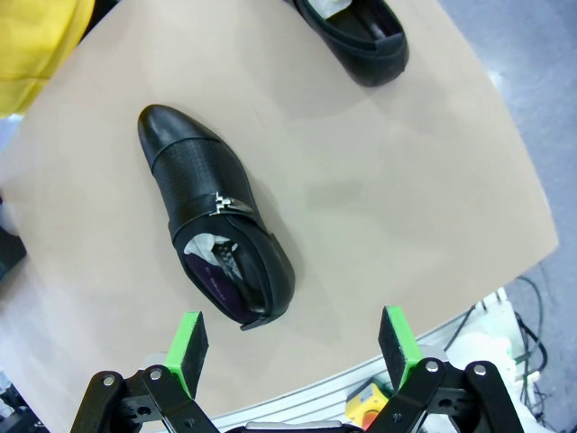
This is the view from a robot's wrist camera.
Input: Camera distance of point (187, 262)? Give it in inches. Leave out the unit.
Output: 11.7
Input: Determine the distance from point (187, 262) to point (374, 414). Give it in inches. Leave out the unit.
Output: 16.1
Input: If I'm looking through this camera, how far away is point (35, 123)? Give it in inches. Leave out the unit.
Output: 15.8
Input: Where along the depth axis is point (309, 46), counting from the camera? Give it in inches. Leave out the unit.
Output: 12.6
Input: Of point (454, 207) and point (506, 363), which is a longer way from the camera?
Output: point (506, 363)
Input: Which of these is closer to the viewer: point (374, 414) or point (340, 315)?
Output: point (340, 315)
Input: Point (506, 363) and point (309, 46): distance? Give it in inches. Leave out the unit.
Output: 20.8
Input: Estimate the real-world distance between point (35, 123) and point (454, 207). Give it in inches. Leave out the unit.
Output: 24.3
